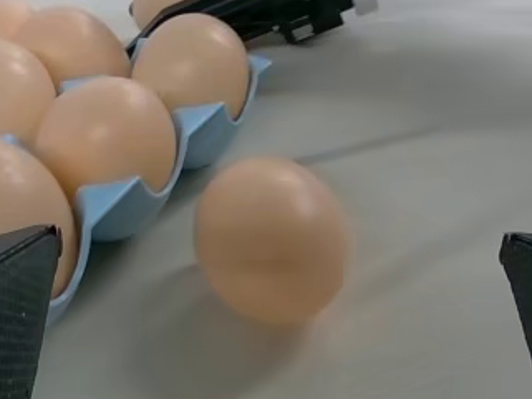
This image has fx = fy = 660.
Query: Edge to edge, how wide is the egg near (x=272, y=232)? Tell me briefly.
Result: In reality, the egg near (x=272, y=232) is 4.5 centimeters wide.
